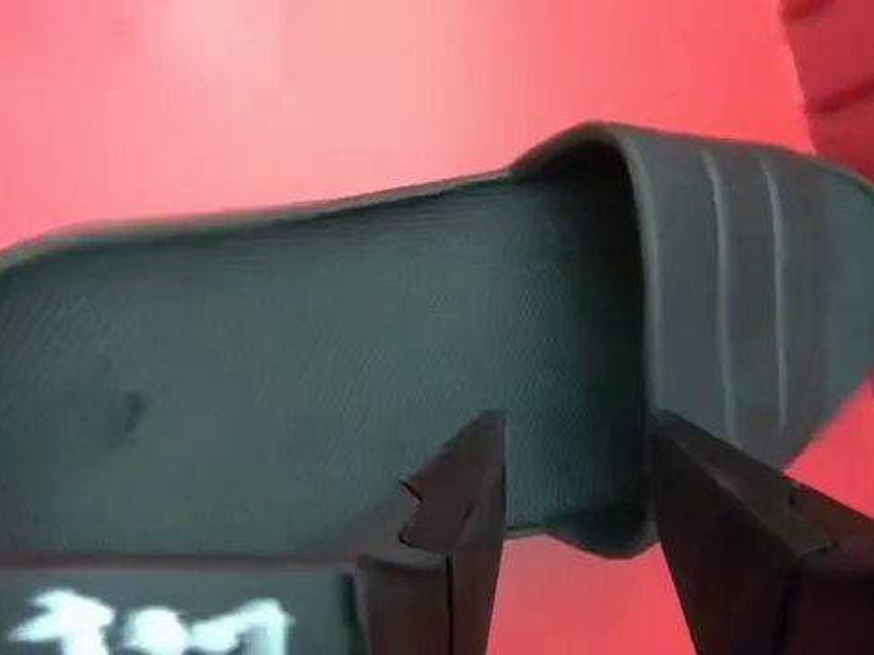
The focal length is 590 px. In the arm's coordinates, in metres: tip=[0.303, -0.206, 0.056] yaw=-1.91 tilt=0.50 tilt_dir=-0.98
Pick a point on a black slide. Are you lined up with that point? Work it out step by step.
Black slide: pixel (97, 333)
Spot straight below the gripper: (505, 408)
Gap right in the image ≈ -0.090 m
Gap up in the image ≈ 0.018 m
Image right, in the arm's axes = (cos(yaw), sin(yaw)) = (cos(-1.91), sin(-1.91)) = (-0.333, -0.943)
Image up, in the arm's axes = (-sin(yaw), cos(yaw)) = (0.943, -0.333)
Move = gap right · image right + gap up · image up = -0.090 · (-0.333, -0.943) + 0.018 · (0.943, -0.333) = (0.047, 0.079) m
New position = tip + move = (0.303, -0.206) + (0.047, 0.079) = (0.350, -0.127) m
Length of the move = √(0.047² + 0.079²) = 0.092 m
Lined up (within 0.02 m)? 0.092 ≥ 0.02, so no
